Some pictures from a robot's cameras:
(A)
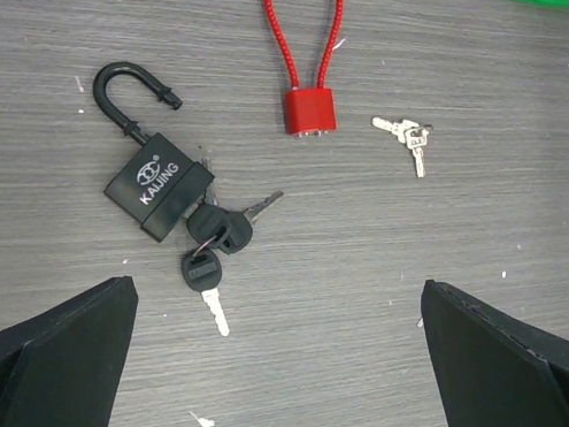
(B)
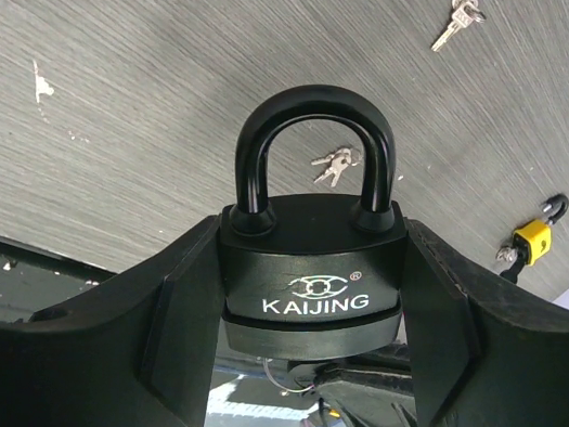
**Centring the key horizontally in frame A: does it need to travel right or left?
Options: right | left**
right

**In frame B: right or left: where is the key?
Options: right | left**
right

